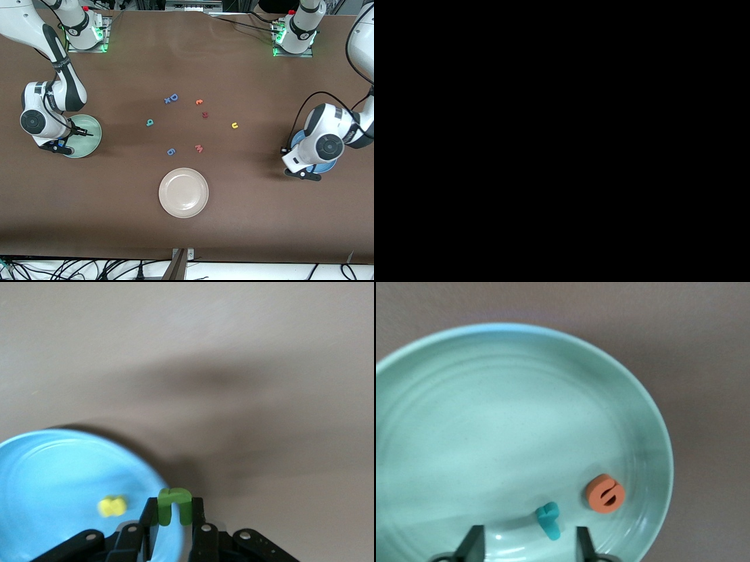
The gap from the gripper tips to the green plate located at column 412, row 450 is around 8.9 centimeters.
